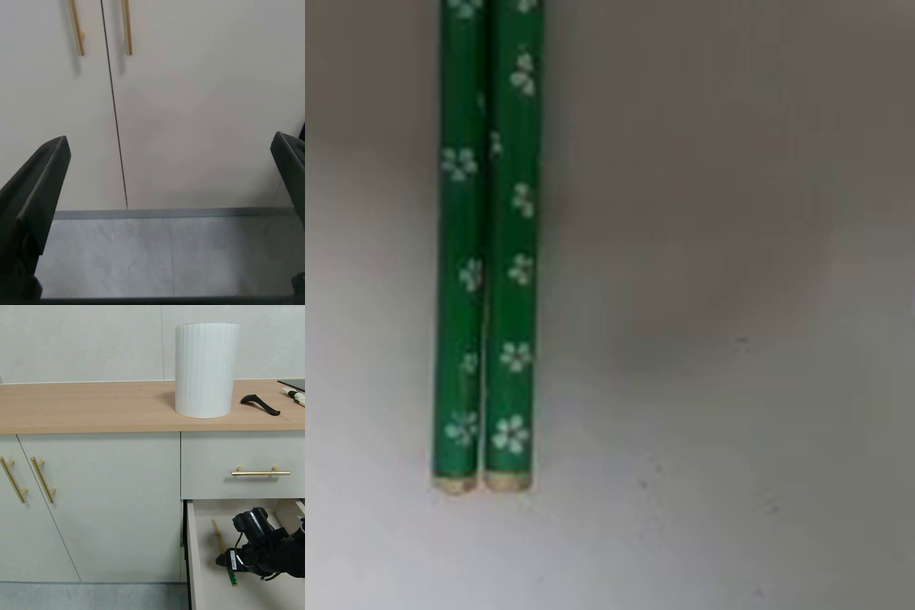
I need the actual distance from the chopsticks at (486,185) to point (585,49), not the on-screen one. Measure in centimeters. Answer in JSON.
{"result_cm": 2.3}

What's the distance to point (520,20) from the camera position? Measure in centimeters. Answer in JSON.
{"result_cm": 15.5}

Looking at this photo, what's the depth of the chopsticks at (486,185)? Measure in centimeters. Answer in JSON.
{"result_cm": 16.4}

